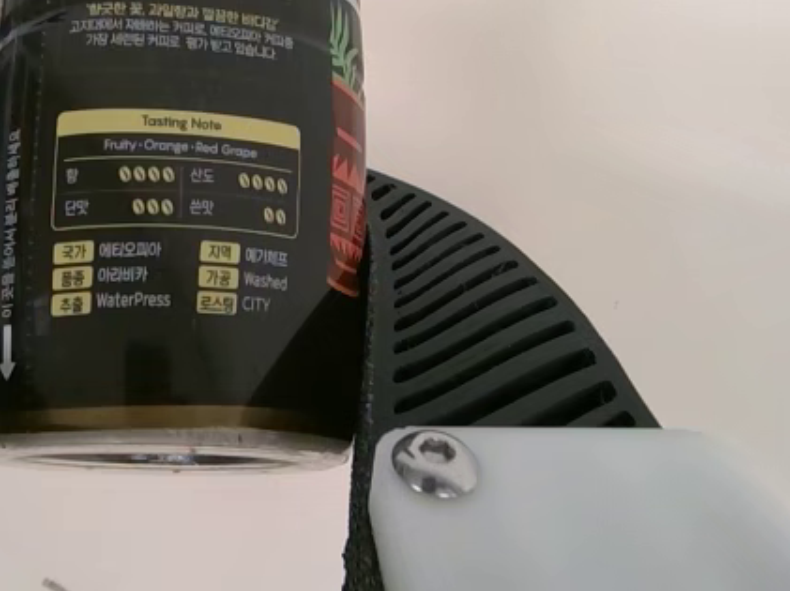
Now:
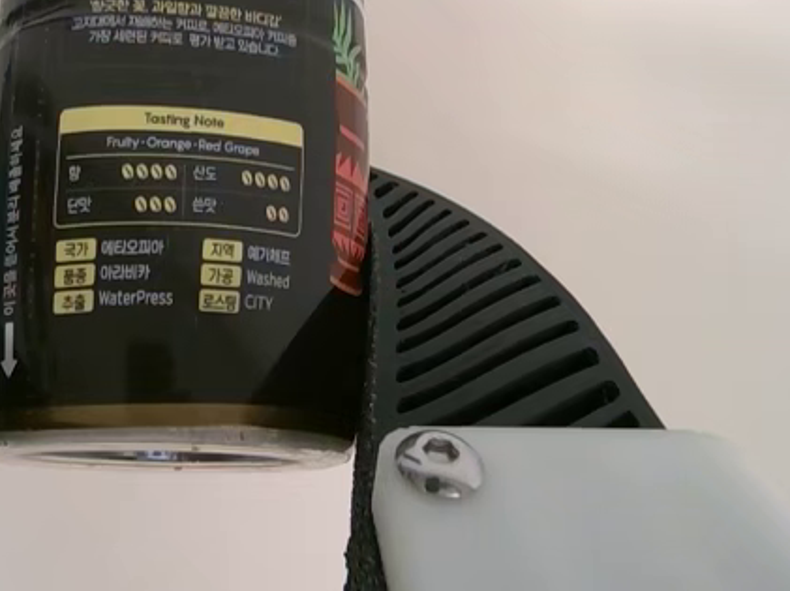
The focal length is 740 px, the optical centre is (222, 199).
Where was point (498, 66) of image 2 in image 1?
[661, 93]
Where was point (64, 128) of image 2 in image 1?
moved
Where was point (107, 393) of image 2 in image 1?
moved
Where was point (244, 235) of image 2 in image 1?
moved
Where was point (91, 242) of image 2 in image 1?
moved
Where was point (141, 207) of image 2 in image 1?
moved
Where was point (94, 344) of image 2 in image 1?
moved
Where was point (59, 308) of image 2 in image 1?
moved
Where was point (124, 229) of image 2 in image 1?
moved
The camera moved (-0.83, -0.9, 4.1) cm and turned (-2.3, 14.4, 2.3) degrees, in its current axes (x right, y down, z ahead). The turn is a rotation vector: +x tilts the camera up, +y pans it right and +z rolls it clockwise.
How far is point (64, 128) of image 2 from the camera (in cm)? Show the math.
Same point in image 1: it moved, so can't triangulate
Estimated depth ≈ 9.2 cm
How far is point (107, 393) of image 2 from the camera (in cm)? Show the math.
Same point in image 1: it moved, so can't triangulate
Estimated depth ≈ 8.5 cm
